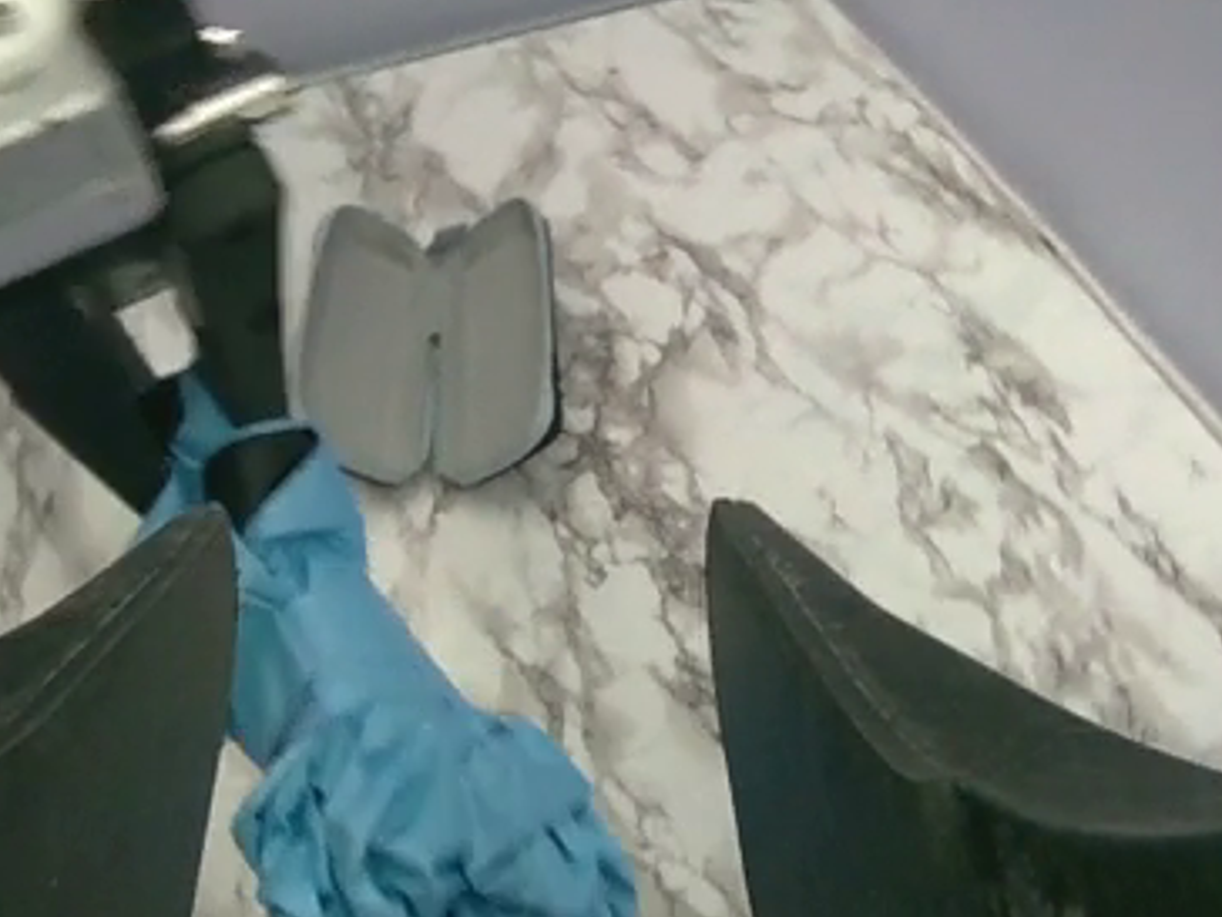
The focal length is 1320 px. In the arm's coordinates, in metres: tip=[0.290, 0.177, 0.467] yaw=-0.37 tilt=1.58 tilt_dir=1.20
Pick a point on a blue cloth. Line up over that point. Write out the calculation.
Blue cloth: at (441, 871)
Going straight down, the gripper lands at: (498, 892)
Gap right in the image ≈ -0.010 m
Gap up in the image ≈ 0.003 m
Image right, in the arm's axes = (cos(yaw), sin(yaw)) = (cos(-0.37), sin(-0.37)) = (0.932, -0.362)
Image up, in the arm's axes = (-sin(yaw), cos(yaw)) = (0.362, 0.932)
Move = gap right · image right + gap up · image up = -0.010 · (0.932, -0.362) + 0.003 · (0.362, 0.932) = (-0.008, 0.006) m
New position = tip + move = (0.290, 0.177) + (-0.008, 0.006) = (0.282, 0.183) m
Distance to move = √((-0.008)² + 0.006²) = 0.010 m
Lined up before the move (within 0.02 m)? 0.010 < 0.02, so yes
